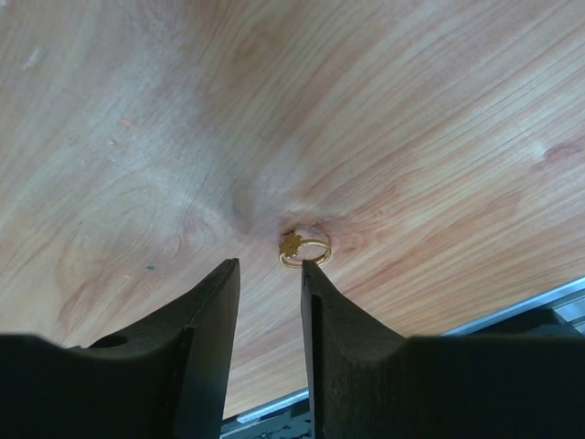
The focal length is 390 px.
Can you see whether the surface at (273, 313) or the surface at (208, 401) is farther from the camera?
=> the surface at (273, 313)
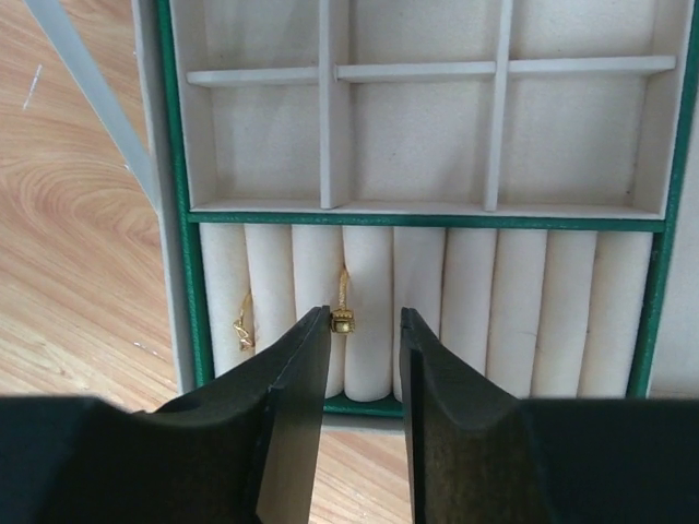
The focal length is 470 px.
Can you see whether the surface at (85, 390) or the surface at (220, 121) is farther from the camera?
=> the surface at (85, 390)
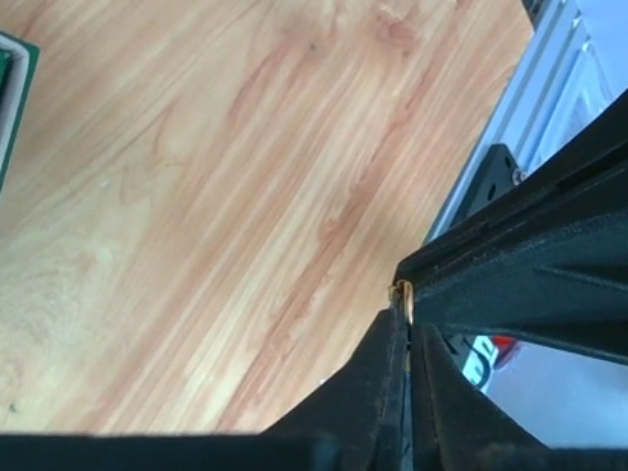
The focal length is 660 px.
Can you see whether the surface at (441, 164) or the surface at (511, 207) is farther from the camera?
=> the surface at (441, 164)
